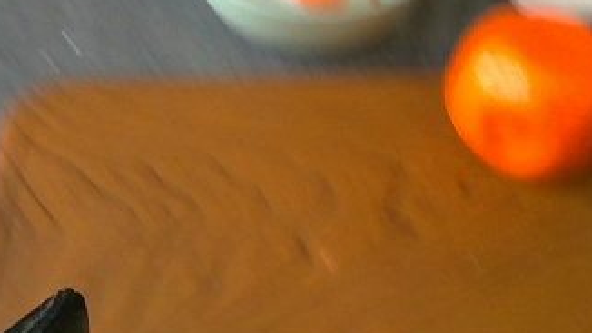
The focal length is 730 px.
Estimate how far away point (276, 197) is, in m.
0.313
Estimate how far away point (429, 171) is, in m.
0.327
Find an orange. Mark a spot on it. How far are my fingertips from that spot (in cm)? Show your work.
Where the fingertips would meet: pixel (371, 316), depth ~ 10.2 cm
Orange: pixel (536, 84), depth ~ 28.6 cm
Ahead = object depth - fingertip depth = 28.6 - 10.2 = 18.4 cm
Right of the fingertips ~ 8.1 cm
Down from the fingertips ~ -5.2 cm
Total distance = sqrt(ahead**2 + right**2 + down**2) = sqrt(18.4**2 + 8.1**2 + (-5.2)**2) = 20.8 cm
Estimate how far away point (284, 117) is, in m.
0.340
